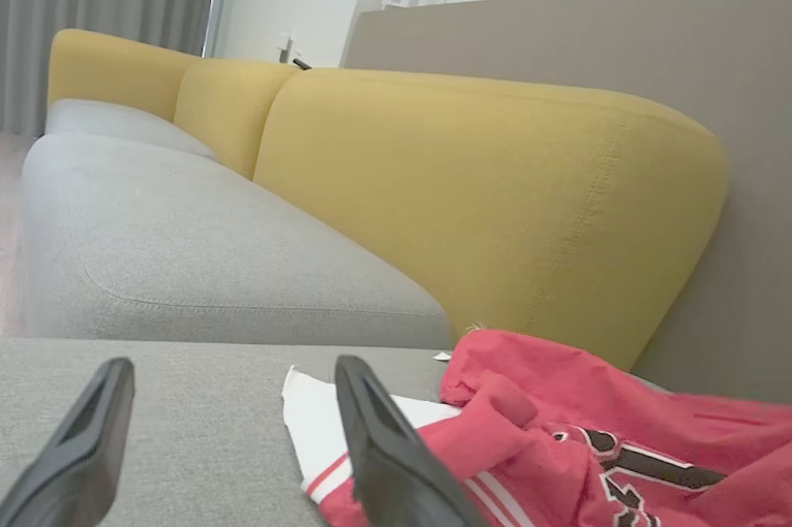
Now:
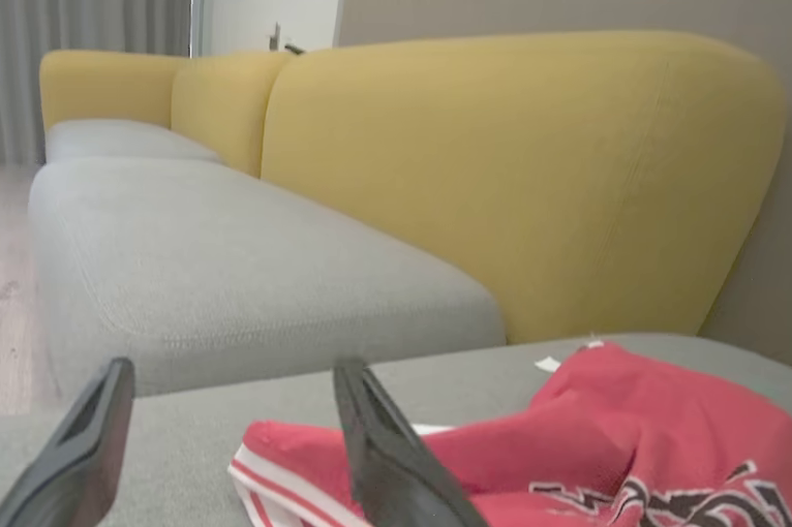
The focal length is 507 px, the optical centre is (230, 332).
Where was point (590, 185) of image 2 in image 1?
[544, 221]
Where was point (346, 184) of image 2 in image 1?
[331, 196]
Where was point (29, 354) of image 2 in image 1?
[3, 314]
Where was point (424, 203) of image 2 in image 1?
[398, 221]
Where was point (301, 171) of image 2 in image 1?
[291, 179]
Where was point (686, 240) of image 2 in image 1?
[623, 284]
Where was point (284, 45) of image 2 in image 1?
[293, 59]
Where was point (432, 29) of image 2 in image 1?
[432, 65]
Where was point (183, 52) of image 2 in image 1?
[195, 50]
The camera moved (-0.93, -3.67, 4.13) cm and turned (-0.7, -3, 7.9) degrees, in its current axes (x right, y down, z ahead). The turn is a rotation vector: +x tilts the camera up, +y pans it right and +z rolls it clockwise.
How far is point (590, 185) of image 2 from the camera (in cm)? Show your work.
In image 1: (544, 221)
Lens distortion: too large to triangulate
Depth by eye ≈ 61.0 cm
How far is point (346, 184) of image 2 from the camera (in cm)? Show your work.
In image 1: (331, 196)
Lens distortion: small
Without the rotation = (331, 196) rotated by (0.7, 3, -7.9) degrees = (339, 173)
Shift in y = 173 − 184 = -11 px
Pixels from centre = 173 − 332 = -159 px
Depth = (focal length × move down − pixels from centre × move ahead) ÷ shift = (507 × (-3.67) − (-159) × 4.13) ÷ (-11) = (-1860.69 − (-656.67)) ÷ (-11) = -1204.02 ÷ (-11) = 109.5 cm
